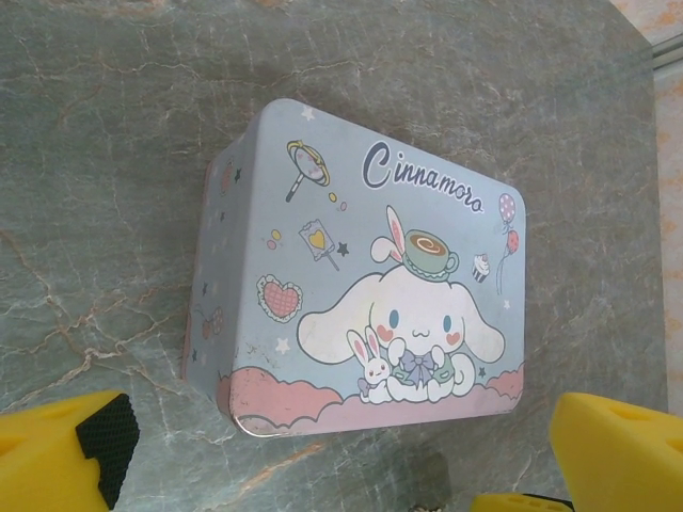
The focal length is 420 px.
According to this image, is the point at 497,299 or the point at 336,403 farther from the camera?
the point at 497,299

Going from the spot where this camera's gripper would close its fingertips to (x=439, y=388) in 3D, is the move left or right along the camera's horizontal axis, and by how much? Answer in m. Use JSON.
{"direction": "right", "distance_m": 0.048}

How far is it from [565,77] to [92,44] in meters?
0.46

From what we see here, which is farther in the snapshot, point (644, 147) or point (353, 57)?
point (644, 147)

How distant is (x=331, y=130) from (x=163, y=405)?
150 mm

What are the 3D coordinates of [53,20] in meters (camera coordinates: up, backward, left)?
(0.106, -0.186, 0.127)

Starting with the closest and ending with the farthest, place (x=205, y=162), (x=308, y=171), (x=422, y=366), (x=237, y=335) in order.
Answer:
(x=237, y=335) → (x=308, y=171) → (x=422, y=366) → (x=205, y=162)

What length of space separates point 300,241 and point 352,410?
0.07 meters

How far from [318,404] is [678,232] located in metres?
0.68

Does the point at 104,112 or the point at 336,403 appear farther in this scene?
the point at 104,112

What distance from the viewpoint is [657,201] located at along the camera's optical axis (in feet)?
1.89

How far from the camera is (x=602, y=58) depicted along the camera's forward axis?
0.51m

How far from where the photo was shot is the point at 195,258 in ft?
0.69

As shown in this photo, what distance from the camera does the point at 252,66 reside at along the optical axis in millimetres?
240

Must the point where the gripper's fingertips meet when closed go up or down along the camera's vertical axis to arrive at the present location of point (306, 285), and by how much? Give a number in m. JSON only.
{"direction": "up", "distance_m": 0.024}

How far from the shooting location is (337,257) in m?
0.17

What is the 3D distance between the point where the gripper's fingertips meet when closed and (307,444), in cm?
16.5

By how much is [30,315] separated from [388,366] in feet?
0.50

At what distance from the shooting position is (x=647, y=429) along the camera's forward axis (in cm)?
7.2

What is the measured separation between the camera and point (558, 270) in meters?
0.41

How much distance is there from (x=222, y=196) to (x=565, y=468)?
15.7 cm

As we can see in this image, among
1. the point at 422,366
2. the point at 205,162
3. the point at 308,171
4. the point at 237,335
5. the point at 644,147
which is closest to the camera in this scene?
the point at 237,335

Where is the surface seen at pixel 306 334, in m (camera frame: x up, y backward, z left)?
(-0.030, -0.161, 0.011)

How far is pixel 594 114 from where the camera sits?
48.8 centimetres

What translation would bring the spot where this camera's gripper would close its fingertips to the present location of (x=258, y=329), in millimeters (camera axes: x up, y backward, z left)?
(9, -56, 29)

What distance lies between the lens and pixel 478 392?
0.21 meters

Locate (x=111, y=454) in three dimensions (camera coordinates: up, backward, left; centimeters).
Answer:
(-4.1, -8.7, 4.7)
